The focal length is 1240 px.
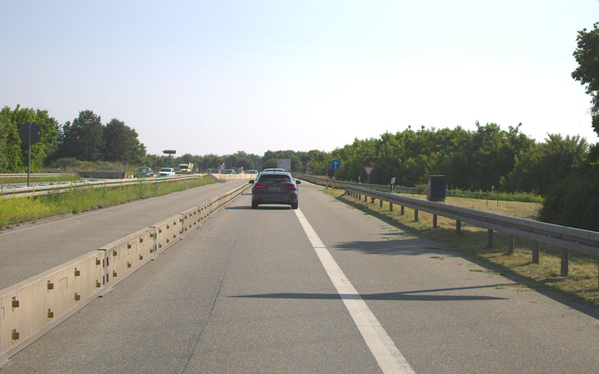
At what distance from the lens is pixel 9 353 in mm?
9297

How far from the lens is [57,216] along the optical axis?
36017mm

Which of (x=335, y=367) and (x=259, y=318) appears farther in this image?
(x=259, y=318)

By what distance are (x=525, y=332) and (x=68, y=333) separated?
4.41 metres

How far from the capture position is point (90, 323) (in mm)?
12506

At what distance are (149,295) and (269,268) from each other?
4343mm

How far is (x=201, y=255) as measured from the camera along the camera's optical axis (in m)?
22.1

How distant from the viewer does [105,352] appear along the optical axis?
1062 cm

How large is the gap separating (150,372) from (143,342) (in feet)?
5.53

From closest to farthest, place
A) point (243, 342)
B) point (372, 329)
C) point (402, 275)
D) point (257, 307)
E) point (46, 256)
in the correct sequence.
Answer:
1. point (243, 342)
2. point (372, 329)
3. point (257, 307)
4. point (402, 275)
5. point (46, 256)

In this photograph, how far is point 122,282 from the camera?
15.7 metres

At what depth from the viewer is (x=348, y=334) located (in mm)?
11770

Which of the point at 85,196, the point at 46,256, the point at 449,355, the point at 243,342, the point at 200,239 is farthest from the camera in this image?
the point at 85,196

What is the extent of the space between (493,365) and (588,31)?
26332 mm

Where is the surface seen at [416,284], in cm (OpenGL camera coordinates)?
(162, -134, -1716)

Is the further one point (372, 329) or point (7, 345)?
point (372, 329)

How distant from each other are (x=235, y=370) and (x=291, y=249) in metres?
14.6

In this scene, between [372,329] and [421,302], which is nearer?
[372,329]

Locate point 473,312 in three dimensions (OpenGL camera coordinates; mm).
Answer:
(1942, -1391, -13802)

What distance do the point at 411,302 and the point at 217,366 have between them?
536 centimetres

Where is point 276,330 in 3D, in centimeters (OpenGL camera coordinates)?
(-23, -139, -1205)

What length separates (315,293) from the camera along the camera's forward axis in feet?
51.6

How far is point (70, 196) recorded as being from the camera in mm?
41303
